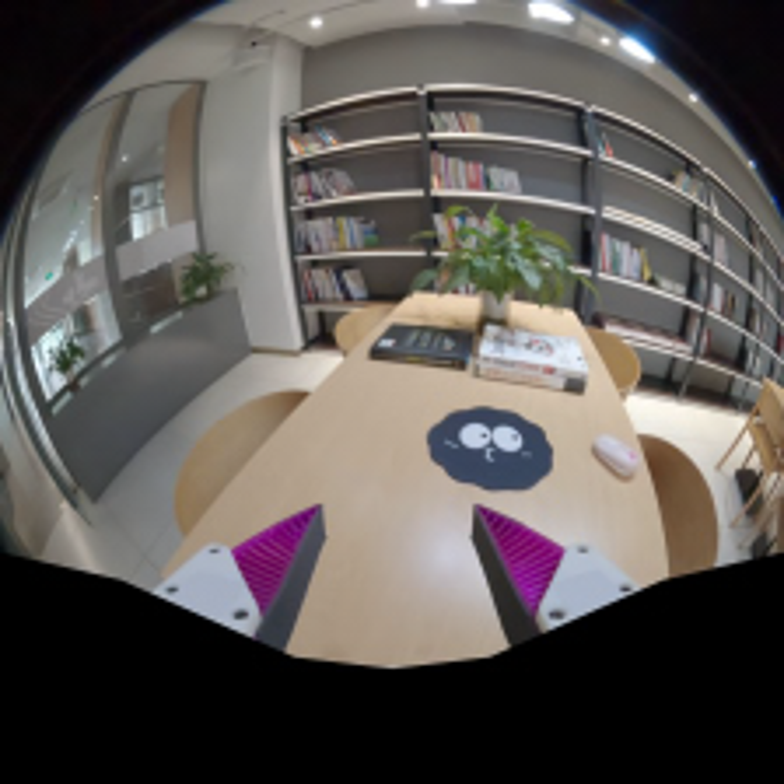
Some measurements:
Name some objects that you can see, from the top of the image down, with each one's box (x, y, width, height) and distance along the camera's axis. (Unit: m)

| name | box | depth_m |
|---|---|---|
| green potted plant | [413, 206, 182, 116] | 0.688 |
| green potted plant | [182, 252, 52, 52] | 2.137 |
| white book | [343, 270, 25, 31] | 2.317 |
| wooden chair | [336, 304, 60, 50] | 1.145 |
| wooden chair | [584, 326, 56, 73] | 0.839 |
| black book | [371, 326, 101, 45] | 0.768 |
| white book | [476, 360, 108, 32] | 0.669 |
| wooden chair | [175, 392, 133, 144] | 0.583 |
| black cartoon face mat | [427, 406, 126, 84] | 0.492 |
| white computer mouse | [592, 434, 48, 46] | 0.410 |

